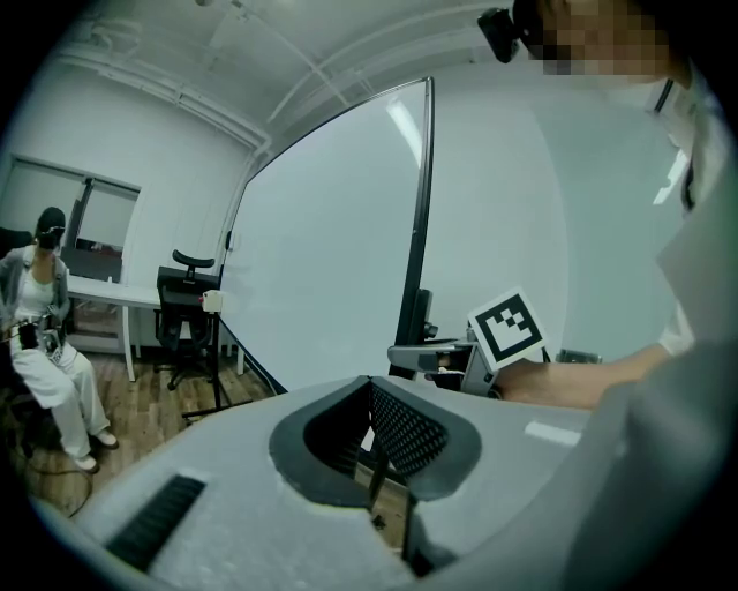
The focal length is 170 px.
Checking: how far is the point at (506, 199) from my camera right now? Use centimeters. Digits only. 67.5
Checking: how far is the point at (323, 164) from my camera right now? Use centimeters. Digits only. 47.4
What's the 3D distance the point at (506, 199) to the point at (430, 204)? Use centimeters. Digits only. 40.4
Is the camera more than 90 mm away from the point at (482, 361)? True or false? True
